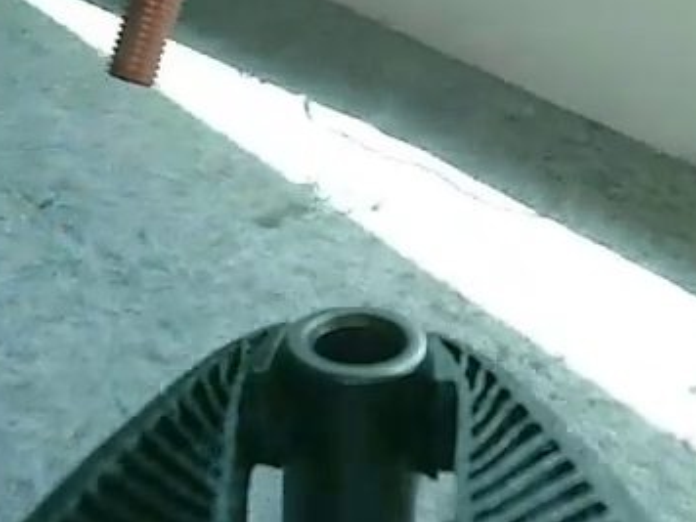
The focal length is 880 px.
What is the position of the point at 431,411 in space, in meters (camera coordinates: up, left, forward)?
(-0.019, -0.011, 0.114)

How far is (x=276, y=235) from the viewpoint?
381 mm

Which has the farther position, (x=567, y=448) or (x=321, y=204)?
(x=321, y=204)

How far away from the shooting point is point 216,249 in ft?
1.207

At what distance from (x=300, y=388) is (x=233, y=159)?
0.327 m

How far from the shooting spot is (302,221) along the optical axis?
1.284ft

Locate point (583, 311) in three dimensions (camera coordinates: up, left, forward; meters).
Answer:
(-0.021, -0.097, 0.362)

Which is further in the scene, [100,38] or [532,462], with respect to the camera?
[100,38]

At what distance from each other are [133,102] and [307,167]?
0.104 m

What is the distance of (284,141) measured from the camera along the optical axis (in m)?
0.446

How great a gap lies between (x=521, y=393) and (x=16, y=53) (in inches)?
17.87

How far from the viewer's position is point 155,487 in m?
0.095

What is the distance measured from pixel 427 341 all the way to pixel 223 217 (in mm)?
278

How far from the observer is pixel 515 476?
95 millimetres

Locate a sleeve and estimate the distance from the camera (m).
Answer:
(347, 417), 0.110 m

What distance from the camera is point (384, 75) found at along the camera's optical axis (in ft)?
1.730

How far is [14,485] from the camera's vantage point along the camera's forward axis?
26.7cm

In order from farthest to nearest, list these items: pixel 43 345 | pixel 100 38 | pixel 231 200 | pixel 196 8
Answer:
pixel 196 8, pixel 100 38, pixel 231 200, pixel 43 345
